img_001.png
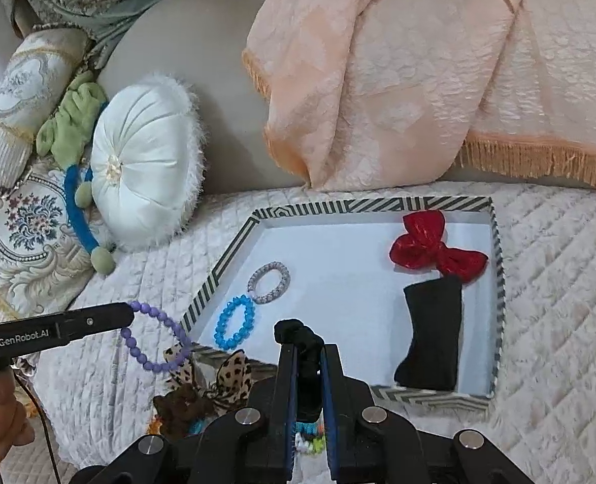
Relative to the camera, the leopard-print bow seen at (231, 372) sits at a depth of 25.8 cm.
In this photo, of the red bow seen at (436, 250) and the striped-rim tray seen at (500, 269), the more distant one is the red bow.
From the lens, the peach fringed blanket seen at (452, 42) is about 28.5 cm away.
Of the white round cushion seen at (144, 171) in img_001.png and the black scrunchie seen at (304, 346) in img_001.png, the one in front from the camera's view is the black scrunchie.
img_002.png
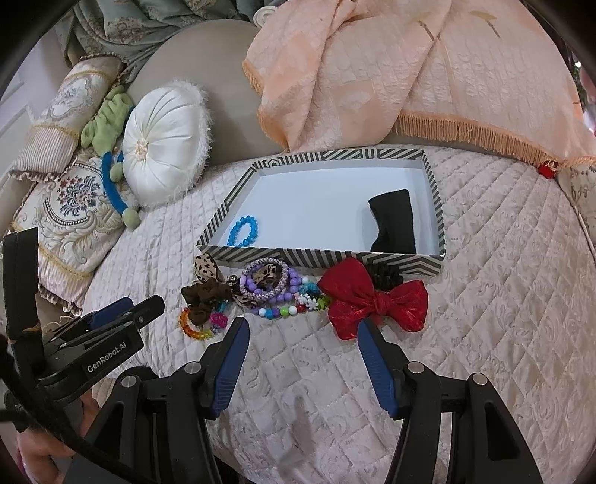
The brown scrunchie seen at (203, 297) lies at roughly 25.0 cm from the camera.
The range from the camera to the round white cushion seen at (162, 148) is 46.0 cm.
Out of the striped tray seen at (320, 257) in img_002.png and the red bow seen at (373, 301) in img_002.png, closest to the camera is the red bow.
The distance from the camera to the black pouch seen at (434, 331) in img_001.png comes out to 21.9 cm.
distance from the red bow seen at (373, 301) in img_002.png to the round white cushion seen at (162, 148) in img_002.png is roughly 59.7 cm
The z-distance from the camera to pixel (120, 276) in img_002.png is 42.8 cm.
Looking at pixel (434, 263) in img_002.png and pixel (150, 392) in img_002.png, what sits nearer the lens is pixel (150, 392) in img_002.png.
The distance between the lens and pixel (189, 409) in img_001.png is 24.8 cm.
